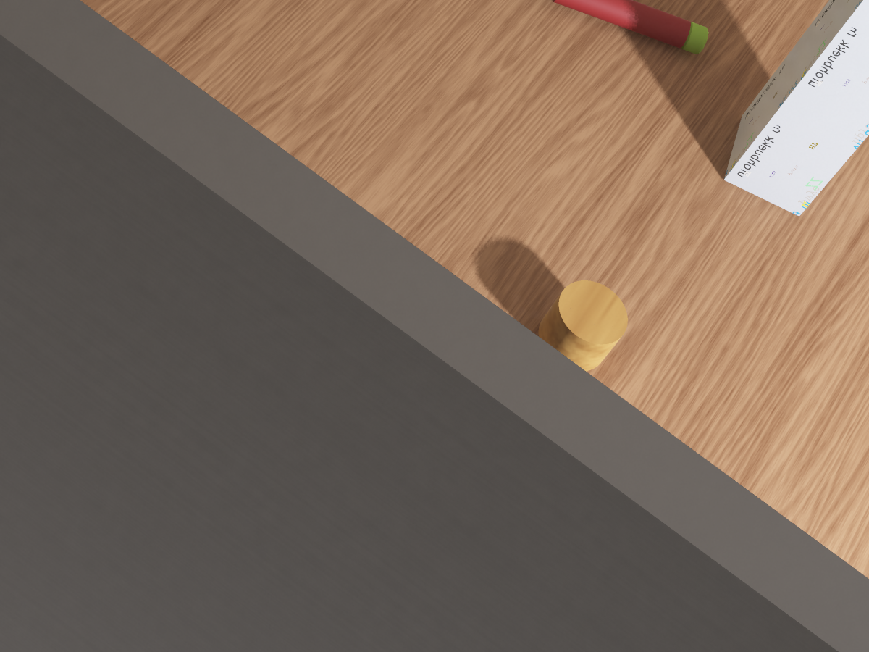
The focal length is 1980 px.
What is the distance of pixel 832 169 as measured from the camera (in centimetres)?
90.9

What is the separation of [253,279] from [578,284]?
43.0 centimetres

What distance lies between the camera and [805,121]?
0.891m

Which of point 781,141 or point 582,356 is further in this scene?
point 781,141

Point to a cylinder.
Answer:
(584, 323)

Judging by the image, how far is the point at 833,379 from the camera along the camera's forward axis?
89.4 cm

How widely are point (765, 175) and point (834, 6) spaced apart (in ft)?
0.293

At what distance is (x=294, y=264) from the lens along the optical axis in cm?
41.4

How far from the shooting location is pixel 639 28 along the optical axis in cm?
96.0

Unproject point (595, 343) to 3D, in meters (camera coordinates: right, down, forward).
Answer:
(0.067, 0.007, 0.830)

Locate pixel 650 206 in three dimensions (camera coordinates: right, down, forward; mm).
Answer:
(99, -55, 912)

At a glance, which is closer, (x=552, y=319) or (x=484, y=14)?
(x=552, y=319)

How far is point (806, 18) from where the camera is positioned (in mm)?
1014

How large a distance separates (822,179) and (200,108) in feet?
1.785

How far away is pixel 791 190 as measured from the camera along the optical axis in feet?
3.041

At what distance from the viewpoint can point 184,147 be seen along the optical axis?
41.6 centimetres

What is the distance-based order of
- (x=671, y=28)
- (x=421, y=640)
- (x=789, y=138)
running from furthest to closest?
(x=671, y=28), (x=789, y=138), (x=421, y=640)

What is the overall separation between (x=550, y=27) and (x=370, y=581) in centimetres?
51.8
